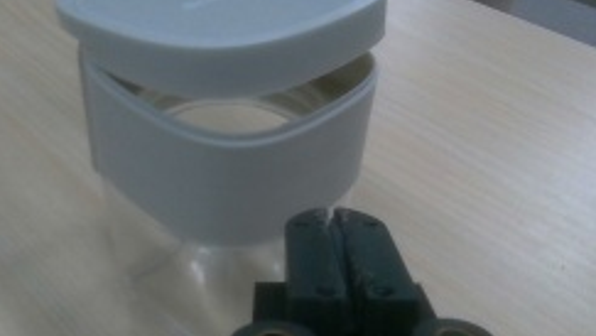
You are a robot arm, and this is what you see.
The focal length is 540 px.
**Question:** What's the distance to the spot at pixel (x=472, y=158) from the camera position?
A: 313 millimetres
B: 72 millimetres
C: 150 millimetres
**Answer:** A

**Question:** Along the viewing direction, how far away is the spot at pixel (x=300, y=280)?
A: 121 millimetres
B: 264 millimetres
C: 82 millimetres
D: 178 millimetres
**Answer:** C

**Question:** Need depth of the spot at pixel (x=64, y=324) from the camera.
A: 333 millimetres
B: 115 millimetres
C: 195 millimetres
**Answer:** C

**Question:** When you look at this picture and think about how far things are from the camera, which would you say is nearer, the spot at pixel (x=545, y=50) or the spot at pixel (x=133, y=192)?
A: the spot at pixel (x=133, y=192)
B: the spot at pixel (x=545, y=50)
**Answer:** A

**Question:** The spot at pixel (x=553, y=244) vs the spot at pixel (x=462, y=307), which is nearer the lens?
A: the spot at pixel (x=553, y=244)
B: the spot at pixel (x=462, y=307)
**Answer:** B

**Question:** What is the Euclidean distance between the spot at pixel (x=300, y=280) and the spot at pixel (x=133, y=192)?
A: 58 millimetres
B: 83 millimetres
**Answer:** B

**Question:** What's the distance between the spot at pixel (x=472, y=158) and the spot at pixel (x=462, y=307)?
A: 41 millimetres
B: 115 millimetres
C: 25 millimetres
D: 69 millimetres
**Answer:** B

